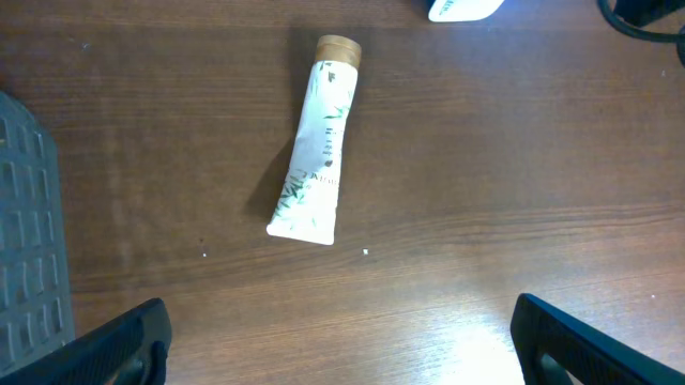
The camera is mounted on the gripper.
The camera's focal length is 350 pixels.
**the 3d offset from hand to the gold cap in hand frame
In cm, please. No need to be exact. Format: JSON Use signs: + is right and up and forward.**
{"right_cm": -1, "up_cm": 5, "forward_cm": 31}

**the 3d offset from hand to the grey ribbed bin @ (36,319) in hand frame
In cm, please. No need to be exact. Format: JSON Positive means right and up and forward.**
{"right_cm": -23, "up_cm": -12, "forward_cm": 12}

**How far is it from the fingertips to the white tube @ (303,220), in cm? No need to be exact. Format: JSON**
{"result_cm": 26}

